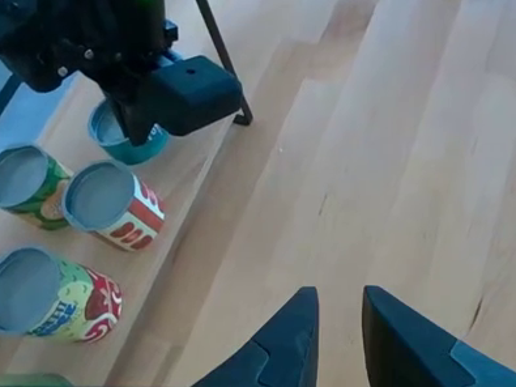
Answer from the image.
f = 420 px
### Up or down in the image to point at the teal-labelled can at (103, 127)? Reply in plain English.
It has to go up to point at the teal-labelled can at (103, 127).

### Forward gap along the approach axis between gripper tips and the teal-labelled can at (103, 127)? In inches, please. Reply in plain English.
11.5 in forward.

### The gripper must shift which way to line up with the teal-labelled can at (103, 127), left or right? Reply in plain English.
Left.

